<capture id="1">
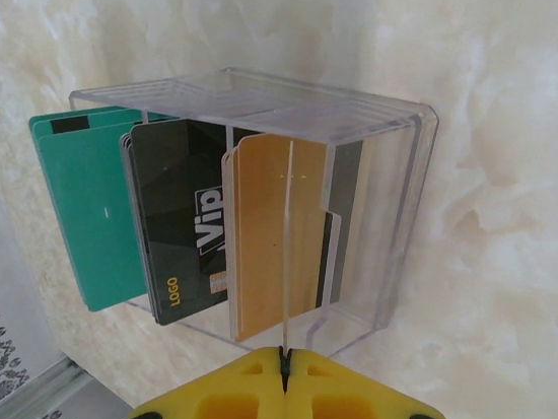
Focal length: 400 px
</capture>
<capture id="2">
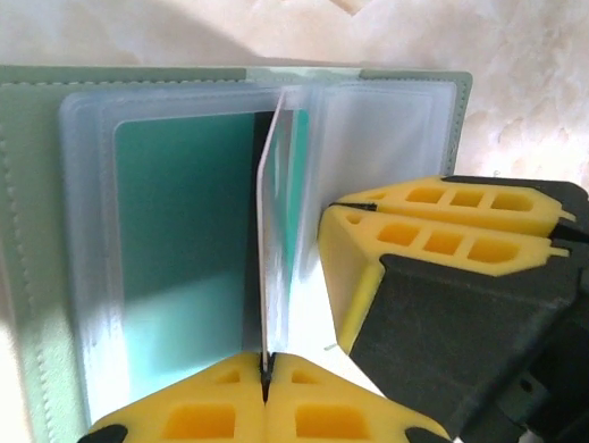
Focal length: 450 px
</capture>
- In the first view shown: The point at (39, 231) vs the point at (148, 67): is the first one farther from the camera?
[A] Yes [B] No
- A
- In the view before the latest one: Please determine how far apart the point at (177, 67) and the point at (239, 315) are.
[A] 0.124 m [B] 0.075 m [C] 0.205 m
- A
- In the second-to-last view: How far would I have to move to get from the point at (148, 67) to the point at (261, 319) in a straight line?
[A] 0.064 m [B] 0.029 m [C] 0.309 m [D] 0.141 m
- D
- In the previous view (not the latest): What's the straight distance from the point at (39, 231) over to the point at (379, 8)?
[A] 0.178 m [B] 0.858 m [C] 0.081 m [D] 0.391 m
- D
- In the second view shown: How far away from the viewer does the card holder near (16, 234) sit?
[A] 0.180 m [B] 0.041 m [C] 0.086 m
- C
